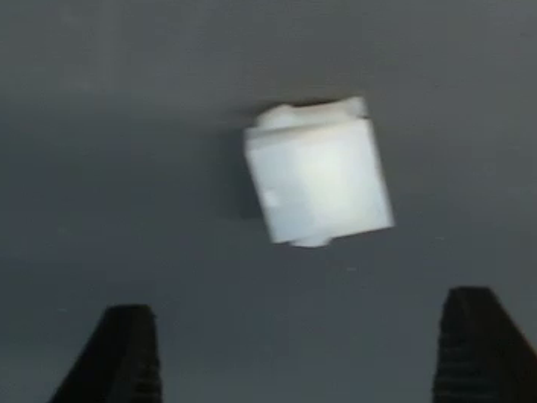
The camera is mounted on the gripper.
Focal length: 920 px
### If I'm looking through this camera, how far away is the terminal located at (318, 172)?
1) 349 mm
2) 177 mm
2) 177 mm

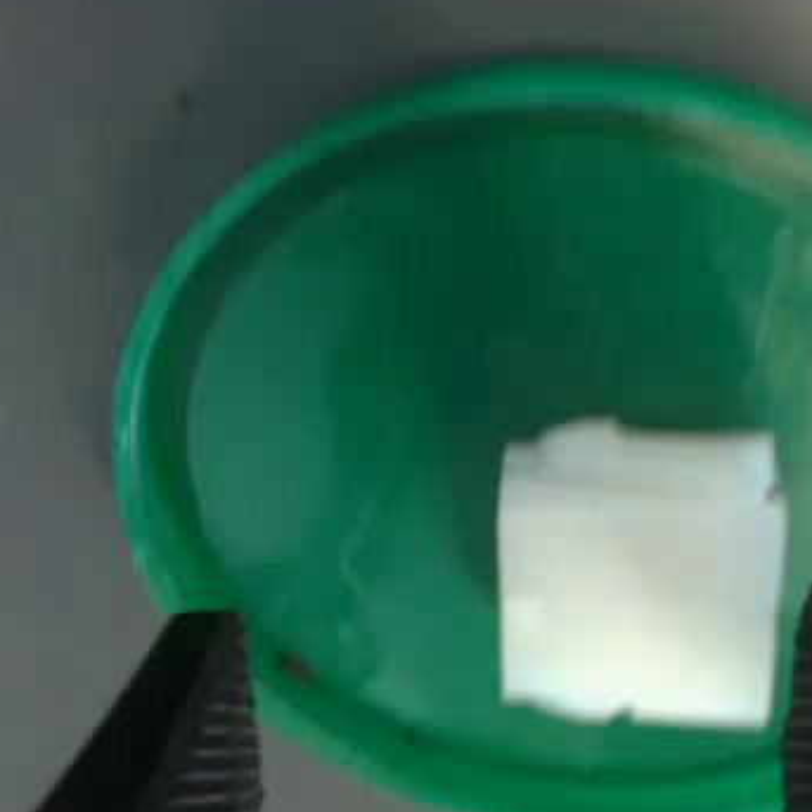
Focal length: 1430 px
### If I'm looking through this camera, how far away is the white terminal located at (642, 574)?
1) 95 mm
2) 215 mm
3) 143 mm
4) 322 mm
3) 143 mm

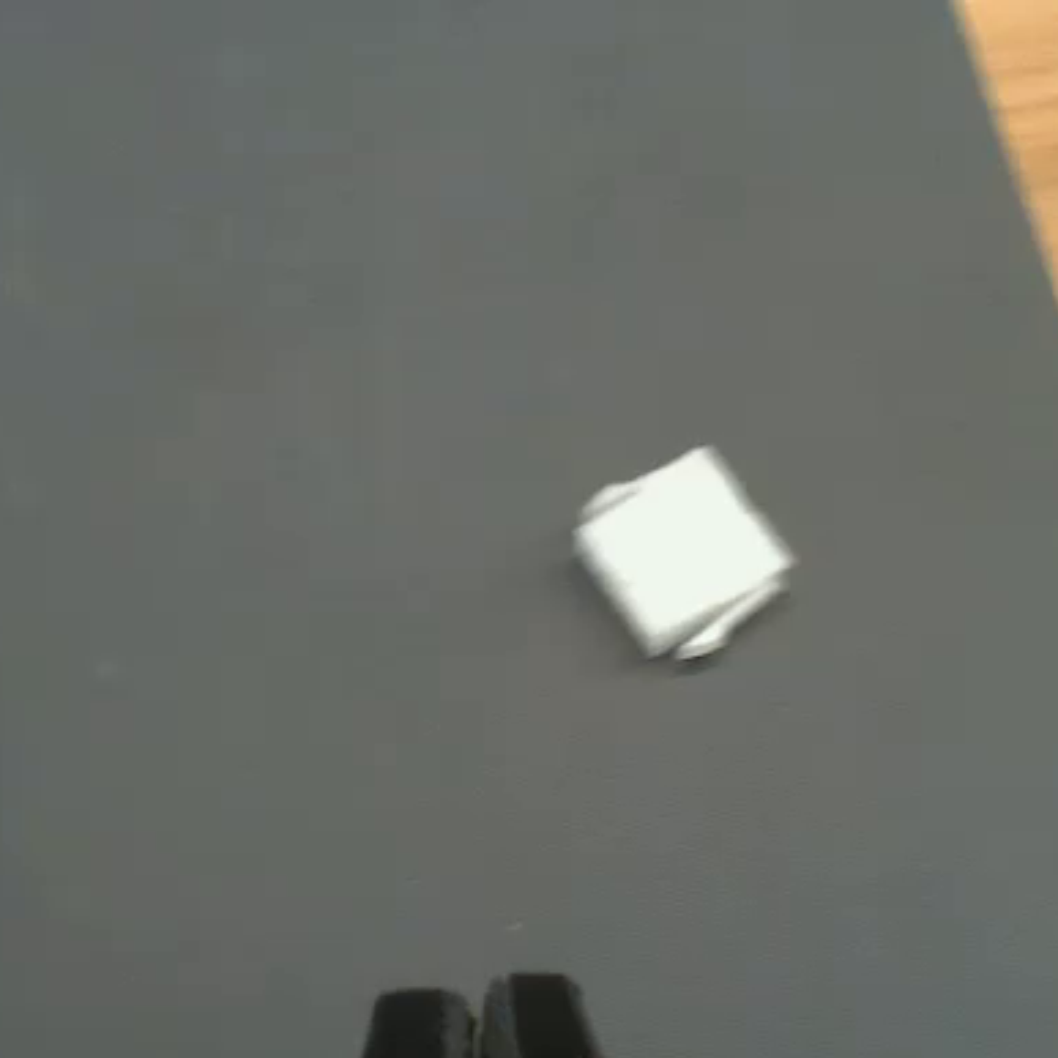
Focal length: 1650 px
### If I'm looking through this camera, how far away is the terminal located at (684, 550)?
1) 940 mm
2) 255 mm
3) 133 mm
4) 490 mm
2) 255 mm

